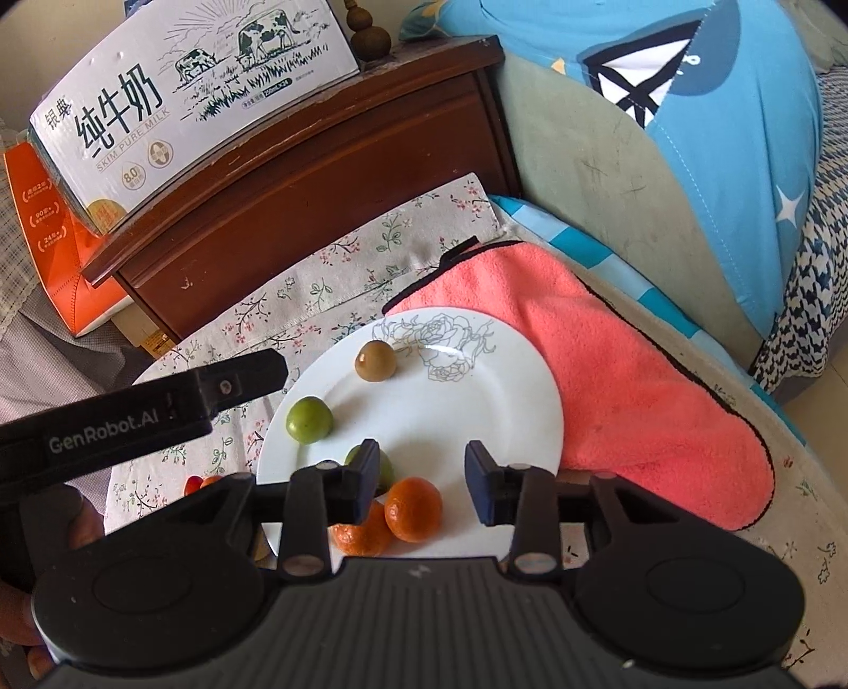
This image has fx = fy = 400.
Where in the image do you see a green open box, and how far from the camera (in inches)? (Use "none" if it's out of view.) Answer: none
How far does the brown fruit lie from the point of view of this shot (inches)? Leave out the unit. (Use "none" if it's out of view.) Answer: 10.5
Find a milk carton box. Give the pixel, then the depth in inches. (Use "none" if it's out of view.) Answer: (196, 99), 11.3 in
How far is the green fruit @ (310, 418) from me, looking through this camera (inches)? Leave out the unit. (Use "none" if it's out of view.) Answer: 9.8
